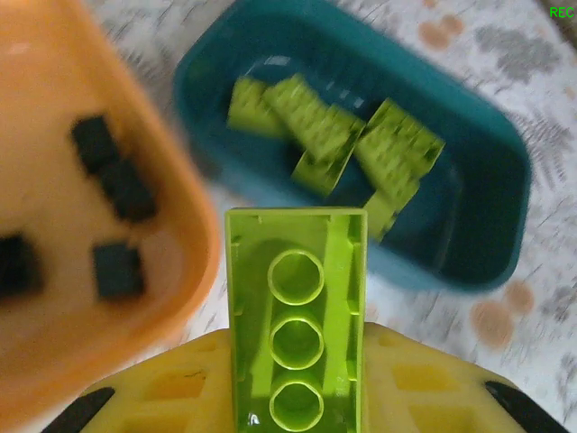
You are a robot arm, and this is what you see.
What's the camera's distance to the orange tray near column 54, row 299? Depth: 201 millimetres.
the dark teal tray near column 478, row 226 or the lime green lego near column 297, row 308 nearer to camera The nearer one is the lime green lego.
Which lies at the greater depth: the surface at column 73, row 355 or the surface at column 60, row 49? It's the surface at column 60, row 49.
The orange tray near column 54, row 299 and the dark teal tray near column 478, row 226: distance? 291 millimetres
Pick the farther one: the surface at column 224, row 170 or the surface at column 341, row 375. The surface at column 224, row 170 is more distant.
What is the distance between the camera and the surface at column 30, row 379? The camera is 185 millimetres from the surface at column 30, row 379.
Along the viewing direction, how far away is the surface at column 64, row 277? Roughly 206 millimetres.
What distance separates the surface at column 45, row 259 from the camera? The camera is 206 millimetres from the surface at column 45, row 259.
